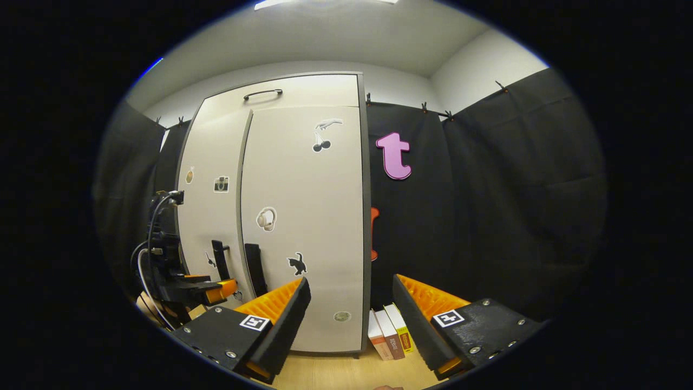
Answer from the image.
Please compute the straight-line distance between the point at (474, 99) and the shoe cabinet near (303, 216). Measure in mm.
1766 mm.

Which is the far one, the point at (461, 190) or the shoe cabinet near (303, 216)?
The point at (461, 190).

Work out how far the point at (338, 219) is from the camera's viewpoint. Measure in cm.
33.6 cm.

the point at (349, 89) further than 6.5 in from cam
Yep.

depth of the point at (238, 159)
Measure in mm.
334 mm.

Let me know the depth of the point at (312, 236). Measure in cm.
32.8 cm.

